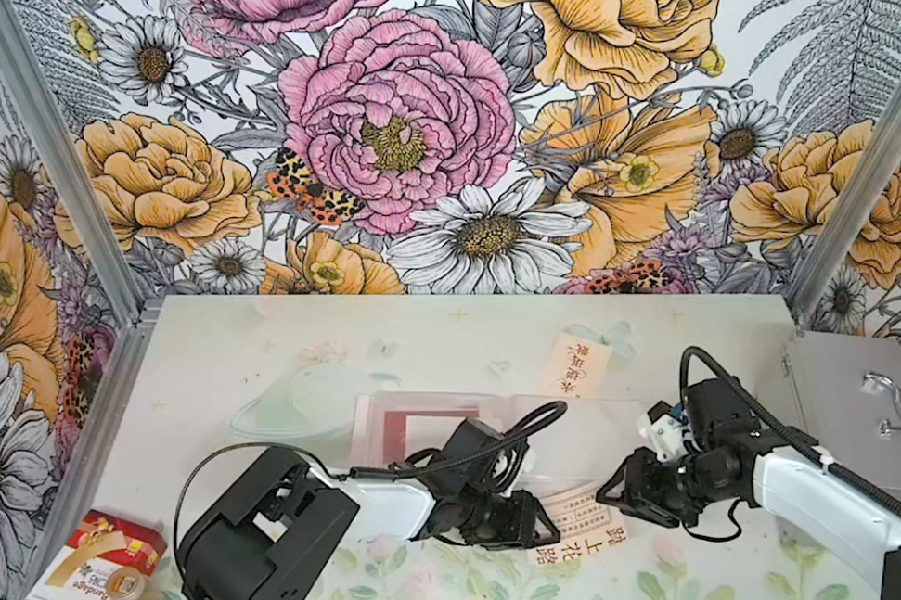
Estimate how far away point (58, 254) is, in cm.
105.8
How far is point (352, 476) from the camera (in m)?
0.620
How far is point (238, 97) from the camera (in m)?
0.988
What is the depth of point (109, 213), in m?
1.133
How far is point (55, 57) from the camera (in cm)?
93.8
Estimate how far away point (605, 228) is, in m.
1.165
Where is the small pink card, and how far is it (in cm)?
(575, 366), 115.5 cm
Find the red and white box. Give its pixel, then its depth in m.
(70, 598), 0.855 m
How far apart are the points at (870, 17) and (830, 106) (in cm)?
12.4
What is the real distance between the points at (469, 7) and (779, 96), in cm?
45.6
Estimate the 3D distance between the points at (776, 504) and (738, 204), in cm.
65.5
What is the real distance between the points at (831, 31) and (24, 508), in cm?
125.6
